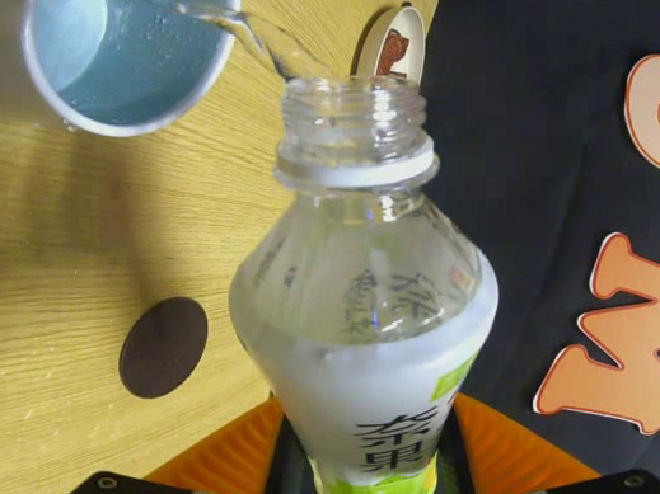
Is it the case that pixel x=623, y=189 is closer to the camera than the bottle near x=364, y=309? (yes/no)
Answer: no
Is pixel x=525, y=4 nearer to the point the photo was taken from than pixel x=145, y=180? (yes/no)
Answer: no
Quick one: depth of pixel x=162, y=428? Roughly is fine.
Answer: 14 inches
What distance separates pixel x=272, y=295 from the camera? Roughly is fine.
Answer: 3 inches
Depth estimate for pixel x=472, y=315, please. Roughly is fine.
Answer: 3 inches
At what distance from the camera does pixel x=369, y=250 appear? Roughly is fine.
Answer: 3 inches
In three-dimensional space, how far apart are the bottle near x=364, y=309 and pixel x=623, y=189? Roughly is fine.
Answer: 25 inches
